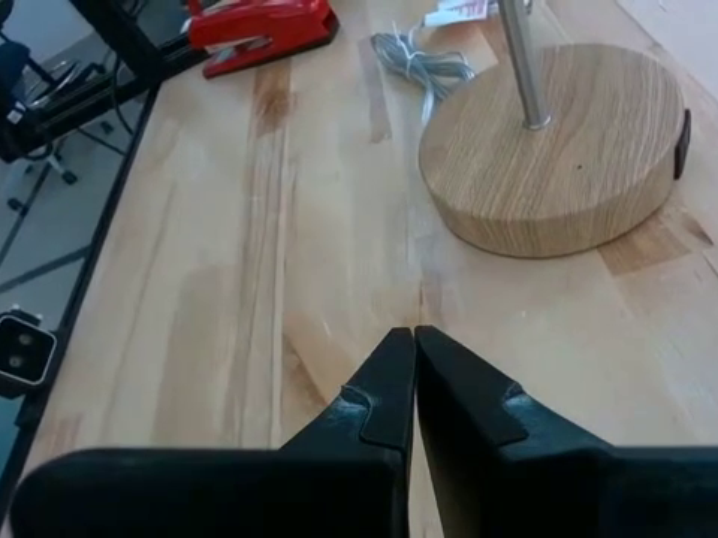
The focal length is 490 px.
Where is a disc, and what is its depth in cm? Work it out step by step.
Pixel: (555, 142)
Edge pixels: (429, 194), (686, 108)
Size in the image = sqrt((686 - 429)**2 + (194 - 108)**2) = 271 px
True size ~ 13.1 cm
Distance from the camera = focal length * true size / size in the image = 490 * 13.1 / 271 = 23.7 cm
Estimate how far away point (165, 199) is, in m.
0.455
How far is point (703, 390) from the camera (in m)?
0.192
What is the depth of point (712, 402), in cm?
18.9
